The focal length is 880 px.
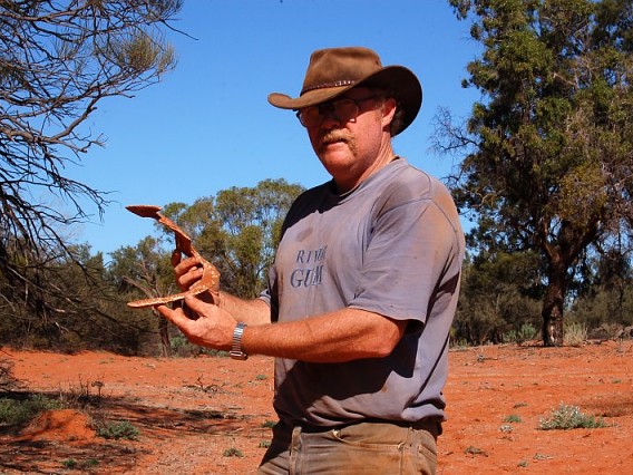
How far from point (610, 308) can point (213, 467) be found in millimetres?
41522

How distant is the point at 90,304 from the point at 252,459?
2330 millimetres

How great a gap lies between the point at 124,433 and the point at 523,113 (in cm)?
1636

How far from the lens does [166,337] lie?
27.4 m

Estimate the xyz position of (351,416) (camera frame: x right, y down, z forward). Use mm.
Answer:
(99, 503, 2476)

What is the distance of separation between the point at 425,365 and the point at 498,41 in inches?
871

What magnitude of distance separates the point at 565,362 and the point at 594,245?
24.8 ft

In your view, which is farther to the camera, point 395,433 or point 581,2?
point 581,2

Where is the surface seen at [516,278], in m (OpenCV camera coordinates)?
(6.91, 1.41, 30.44)

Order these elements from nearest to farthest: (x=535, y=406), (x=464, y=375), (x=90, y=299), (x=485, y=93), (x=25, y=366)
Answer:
(x=90, y=299) → (x=535, y=406) → (x=464, y=375) → (x=25, y=366) → (x=485, y=93)

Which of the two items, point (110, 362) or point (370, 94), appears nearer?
point (370, 94)

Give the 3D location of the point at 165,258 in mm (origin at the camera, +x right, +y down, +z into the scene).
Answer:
(-4486, 612, 26199)

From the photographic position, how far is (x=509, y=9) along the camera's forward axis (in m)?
22.9

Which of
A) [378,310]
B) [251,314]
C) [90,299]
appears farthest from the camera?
[90,299]

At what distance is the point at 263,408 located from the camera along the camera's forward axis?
1303 cm

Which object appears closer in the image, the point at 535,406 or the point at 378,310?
the point at 378,310

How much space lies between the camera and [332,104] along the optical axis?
8.83 feet

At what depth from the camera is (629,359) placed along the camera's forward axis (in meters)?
17.8

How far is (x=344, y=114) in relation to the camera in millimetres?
2681

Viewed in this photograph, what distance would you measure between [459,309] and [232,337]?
125ft

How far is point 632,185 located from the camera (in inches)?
898

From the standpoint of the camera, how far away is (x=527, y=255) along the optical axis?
29420 mm

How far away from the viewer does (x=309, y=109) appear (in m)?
2.75
